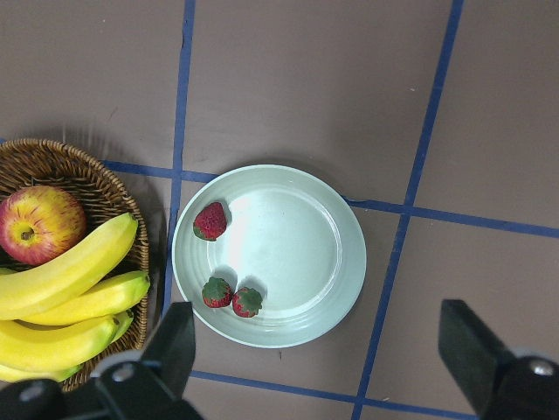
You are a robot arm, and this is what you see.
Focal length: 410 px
What lateral offset do the fingertips have to make up to be aligned with the plate at column 292, row 244?
1.2 centimeters left
What forward advance puts the fingertips level with the plate at column 292, row 244?
[A] 12.6 centimeters
[B] 26.1 centimeters
[C] 53.8 centimeters
[D] 111.1 centimeters
[B] 26.1 centimeters
In which lateral direction, left or right, does the strawberry at column 247, row 299 sit relative to the gripper?
[A] right
[B] left
[B] left
